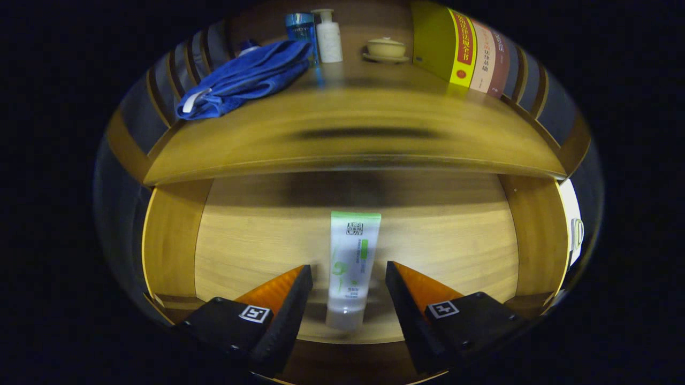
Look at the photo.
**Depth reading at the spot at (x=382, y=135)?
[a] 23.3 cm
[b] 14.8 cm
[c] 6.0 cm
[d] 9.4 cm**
d

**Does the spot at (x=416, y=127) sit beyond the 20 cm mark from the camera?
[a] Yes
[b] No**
b

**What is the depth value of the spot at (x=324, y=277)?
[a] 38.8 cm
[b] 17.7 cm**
b

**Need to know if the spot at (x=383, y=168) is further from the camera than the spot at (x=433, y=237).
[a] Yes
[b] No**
b

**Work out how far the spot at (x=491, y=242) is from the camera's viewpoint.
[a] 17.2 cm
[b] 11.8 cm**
a

